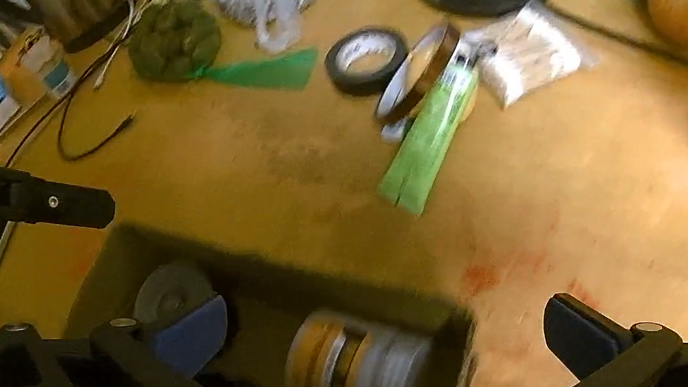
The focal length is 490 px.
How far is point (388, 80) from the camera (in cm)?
37.7
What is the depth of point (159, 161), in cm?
40.0
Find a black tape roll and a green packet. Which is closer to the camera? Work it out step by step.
Black tape roll: pixel (386, 43), depth ≈ 39.8 cm
Green packet: pixel (409, 181), depth ≈ 32.4 cm
Compare the depths: 32.4 < 39.8
Closer to the camera: green packet
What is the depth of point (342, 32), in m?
0.438
